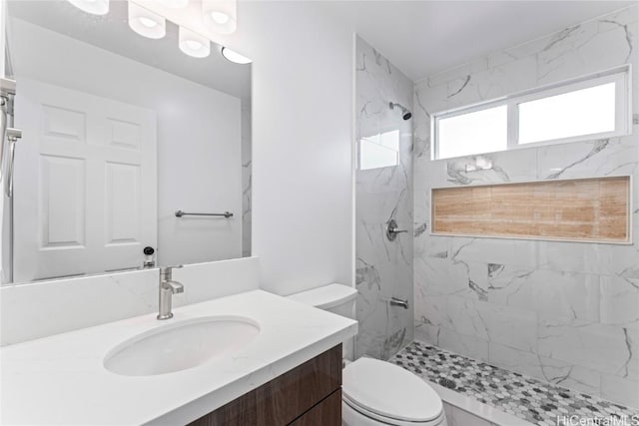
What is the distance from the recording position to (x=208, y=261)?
107cm

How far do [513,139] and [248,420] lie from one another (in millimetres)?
2385

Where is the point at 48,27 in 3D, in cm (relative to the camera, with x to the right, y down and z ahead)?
(-78, -53, 78)

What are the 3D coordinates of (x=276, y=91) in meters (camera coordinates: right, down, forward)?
(-0.21, -0.59, 1.32)

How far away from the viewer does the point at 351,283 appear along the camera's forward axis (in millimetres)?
1790

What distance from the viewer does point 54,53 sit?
788 mm

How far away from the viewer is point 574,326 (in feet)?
5.80

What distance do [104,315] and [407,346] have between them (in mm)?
2249

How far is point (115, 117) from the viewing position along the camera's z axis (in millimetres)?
880

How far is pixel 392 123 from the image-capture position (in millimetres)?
2178

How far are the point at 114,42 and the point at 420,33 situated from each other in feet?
5.86

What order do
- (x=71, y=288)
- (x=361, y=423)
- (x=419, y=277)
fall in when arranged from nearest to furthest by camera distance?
1. (x=71, y=288)
2. (x=361, y=423)
3. (x=419, y=277)

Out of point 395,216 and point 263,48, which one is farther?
point 395,216

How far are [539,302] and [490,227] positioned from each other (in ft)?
1.93

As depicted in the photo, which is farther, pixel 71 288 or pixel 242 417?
pixel 71 288

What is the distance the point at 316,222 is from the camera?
154 centimetres

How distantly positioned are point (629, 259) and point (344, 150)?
1793 mm

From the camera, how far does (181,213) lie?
1042 millimetres

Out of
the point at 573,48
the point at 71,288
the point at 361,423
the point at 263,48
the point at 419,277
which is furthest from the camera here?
the point at 419,277

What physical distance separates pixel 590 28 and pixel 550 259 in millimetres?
1492

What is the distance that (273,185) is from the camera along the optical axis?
131cm

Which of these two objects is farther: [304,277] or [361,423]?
[304,277]

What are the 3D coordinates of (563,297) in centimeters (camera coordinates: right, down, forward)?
(161, 56, 181)
